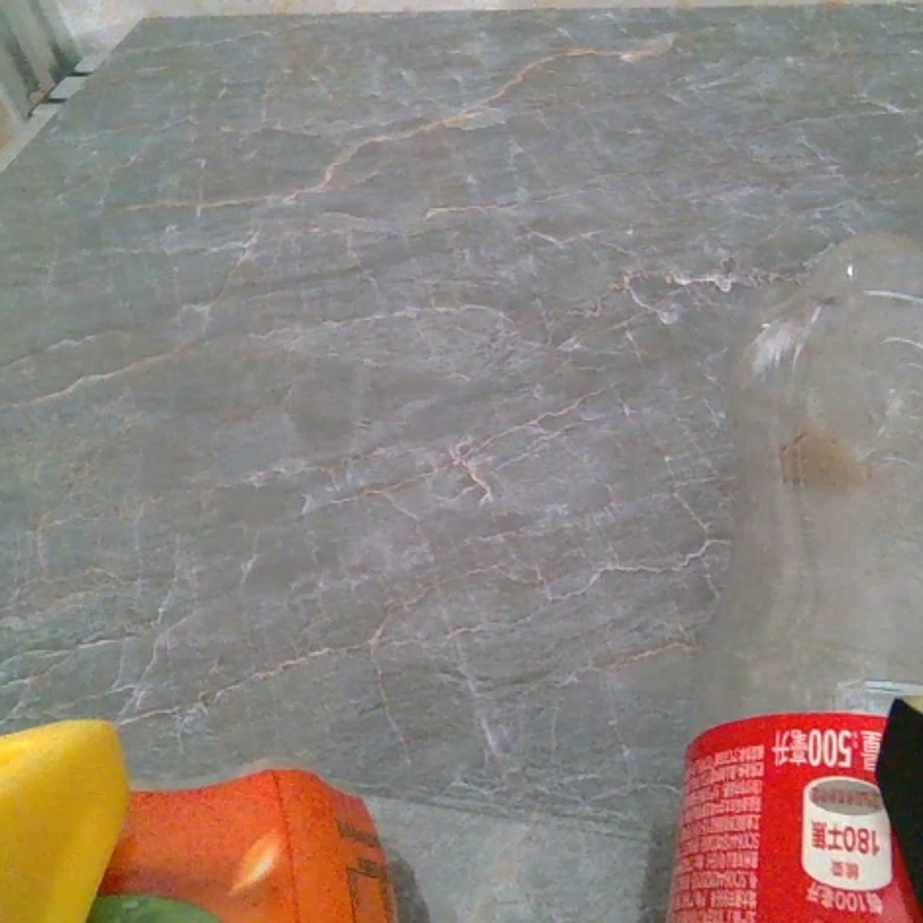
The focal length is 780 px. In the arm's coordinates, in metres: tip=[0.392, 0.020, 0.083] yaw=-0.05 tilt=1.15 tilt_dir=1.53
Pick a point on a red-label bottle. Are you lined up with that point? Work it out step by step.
Red-label bottle: pixel (784, 815)
Where the gripper would land if it went straight down: (513, 873)
Gap right in the image ~ 0.039 m
Gap up in the image ~ -0.003 m
Image right, in the arm's axes = (cos(yaw), sin(yaw)) = (cos(-0.05), sin(-0.05)) = (0.999, -0.050)
Image up, in the arm's axes = (-sin(yaw), cos(yaw)) = (0.050, 0.999)
Move = gap right * image right + gap up * image up = 0.039 * (0.999, -0.050) + (-0.003) * (0.050, 0.999) = (0.039, -0.005) m
Goal = tip + move = (0.392, 0.020) + (0.039, -0.005) = (0.431, 0.015) m
Distance to move = sqrt(0.039**2 + (-0.005)**2) = 0.039 m
Lined up (within 0.02 m)? 0.039 >= 0.02, so no
